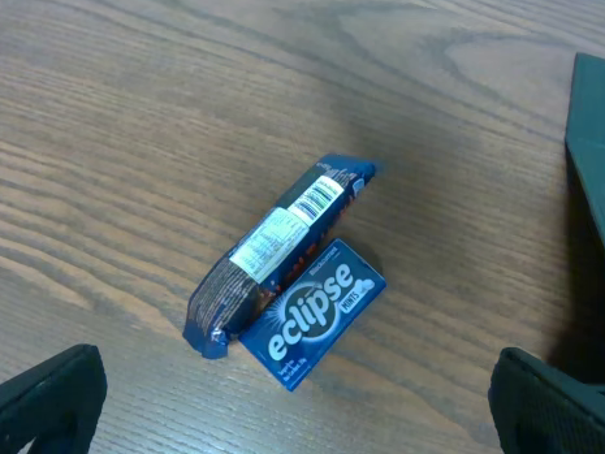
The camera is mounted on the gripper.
Query: left/right distance from the fingertips to the dark wrapped bar seen at (272,251)
Result: left: 1.1 cm
